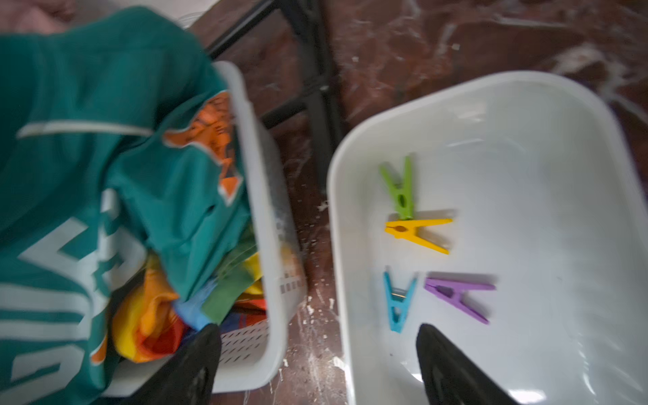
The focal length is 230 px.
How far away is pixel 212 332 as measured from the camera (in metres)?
0.088

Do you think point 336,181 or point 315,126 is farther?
point 315,126

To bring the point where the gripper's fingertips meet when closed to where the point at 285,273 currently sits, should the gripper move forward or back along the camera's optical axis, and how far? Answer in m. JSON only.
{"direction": "forward", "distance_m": 0.082}

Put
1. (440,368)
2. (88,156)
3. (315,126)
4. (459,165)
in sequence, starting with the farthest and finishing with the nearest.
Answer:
(315,126)
(459,165)
(88,156)
(440,368)

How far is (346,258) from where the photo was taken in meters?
0.185

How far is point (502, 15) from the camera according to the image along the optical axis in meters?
0.202

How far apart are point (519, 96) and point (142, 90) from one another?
0.247 meters

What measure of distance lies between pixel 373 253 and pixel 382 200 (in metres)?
0.050

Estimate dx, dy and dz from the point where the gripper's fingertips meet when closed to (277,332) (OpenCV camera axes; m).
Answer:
(-0.027, 0.030, 0.058)

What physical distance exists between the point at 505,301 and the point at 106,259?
12.23 inches

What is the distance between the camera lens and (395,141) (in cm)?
19.8

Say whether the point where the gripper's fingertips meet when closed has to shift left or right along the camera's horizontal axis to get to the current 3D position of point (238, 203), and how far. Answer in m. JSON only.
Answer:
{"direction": "left", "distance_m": 0.065}

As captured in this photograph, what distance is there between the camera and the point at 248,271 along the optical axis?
19.6 cm

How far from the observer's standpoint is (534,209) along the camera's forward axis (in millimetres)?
173

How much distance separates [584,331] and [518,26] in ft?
0.743

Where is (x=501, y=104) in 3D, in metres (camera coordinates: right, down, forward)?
(0.126, -0.063, 0.155)

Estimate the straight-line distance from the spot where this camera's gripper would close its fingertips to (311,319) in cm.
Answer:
17.7

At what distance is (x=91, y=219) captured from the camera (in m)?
0.172

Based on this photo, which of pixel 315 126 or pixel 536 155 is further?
pixel 315 126

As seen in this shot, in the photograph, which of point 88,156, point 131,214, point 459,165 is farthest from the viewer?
point 459,165

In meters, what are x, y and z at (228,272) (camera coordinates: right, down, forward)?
(-0.077, 0.056, 0.198)

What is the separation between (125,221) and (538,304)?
0.320 metres

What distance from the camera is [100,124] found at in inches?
5.56

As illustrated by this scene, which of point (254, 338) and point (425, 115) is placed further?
point (254, 338)

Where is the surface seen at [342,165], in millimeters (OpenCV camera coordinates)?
(22, -30, 194)

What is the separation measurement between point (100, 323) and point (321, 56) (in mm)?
313

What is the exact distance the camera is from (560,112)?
136 mm
